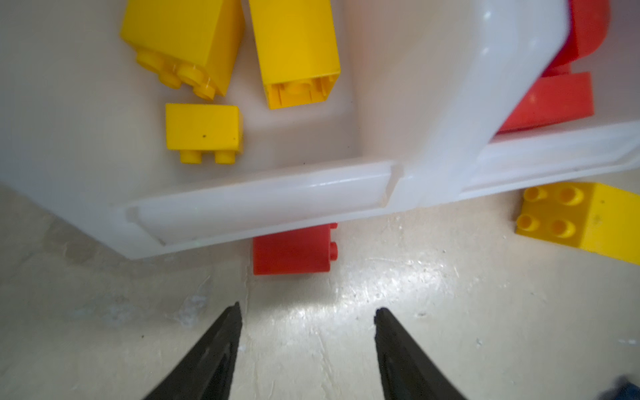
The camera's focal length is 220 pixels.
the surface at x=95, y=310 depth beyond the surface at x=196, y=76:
21mm
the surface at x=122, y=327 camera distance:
117mm
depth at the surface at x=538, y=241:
138mm
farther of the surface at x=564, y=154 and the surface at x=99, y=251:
the surface at x=99, y=251
